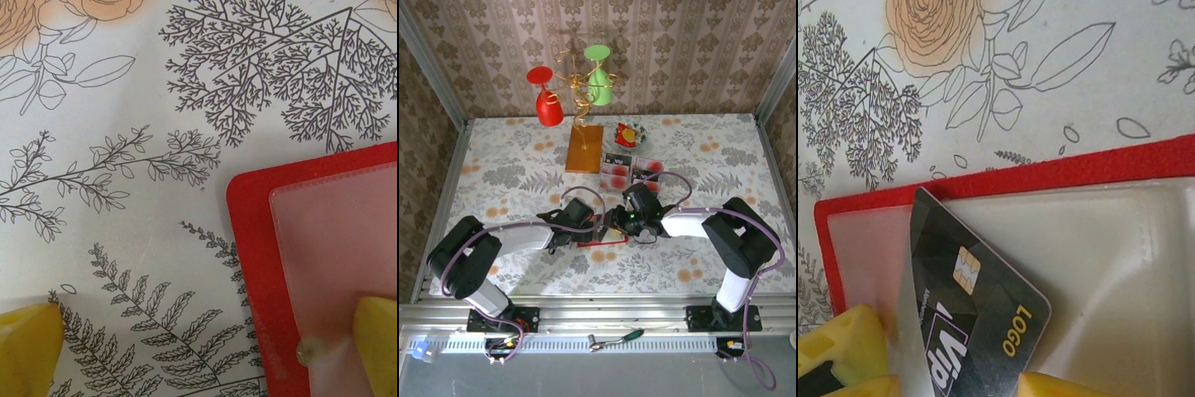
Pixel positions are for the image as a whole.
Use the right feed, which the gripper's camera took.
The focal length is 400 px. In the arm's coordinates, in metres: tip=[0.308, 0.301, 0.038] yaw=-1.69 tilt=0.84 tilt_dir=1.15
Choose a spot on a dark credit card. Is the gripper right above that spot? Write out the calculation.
Dark credit card: pixel (967, 314)
Going straight down, the gripper lands at: (1004, 367)
Error right in the picture ≈ -0.014 m
Error up in the picture ≈ 0.011 m
Picture right, in the arm's axes = (cos(yaw), sin(yaw)) = (cos(-1.69), sin(-1.69)) = (-0.119, -0.993)
Picture up, in the arm's axes = (-sin(yaw), cos(yaw)) = (0.993, -0.119)
Move = error right × picture right + error up × picture up = -0.014 × (-0.119, -0.993) + 0.011 × (0.993, -0.119) = (0.013, 0.013) m
New position = tip + move = (0.308, 0.301) + (0.013, 0.013) = (0.321, 0.314) m
Distance to move = √(0.013² + 0.013²) = 0.018 m
Lined up (within 0.02 m)? 0.018 < 0.02, so yes
